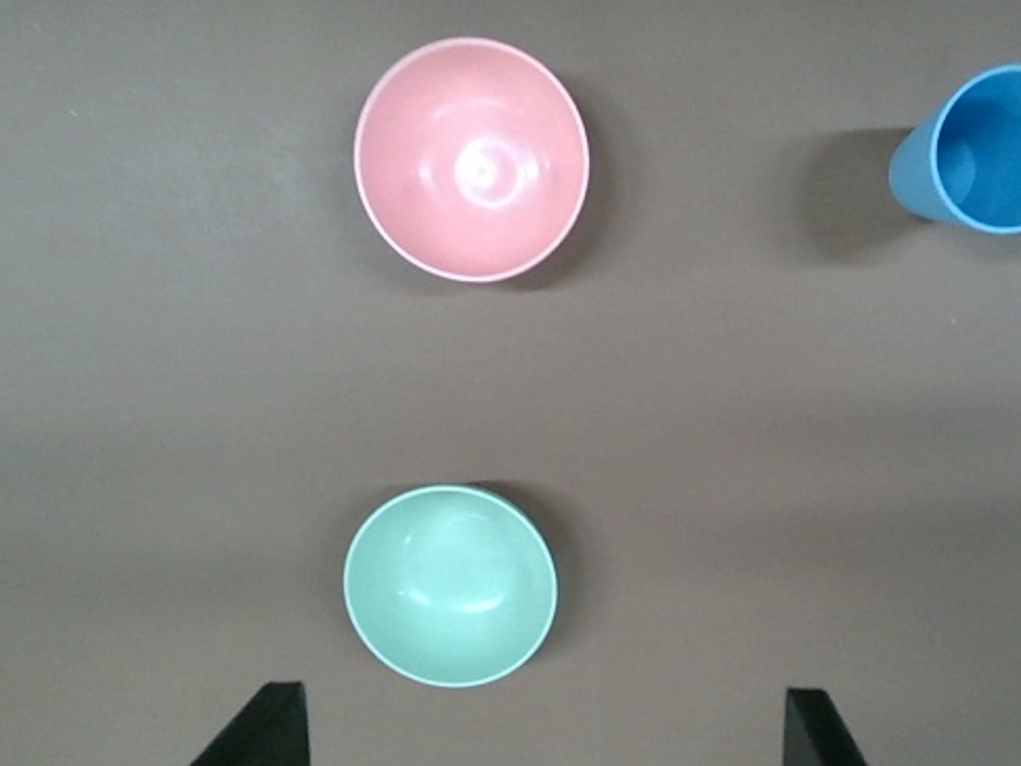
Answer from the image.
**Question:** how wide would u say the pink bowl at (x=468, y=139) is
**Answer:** 13.5 cm

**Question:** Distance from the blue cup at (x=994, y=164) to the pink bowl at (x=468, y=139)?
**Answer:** 32.2 cm

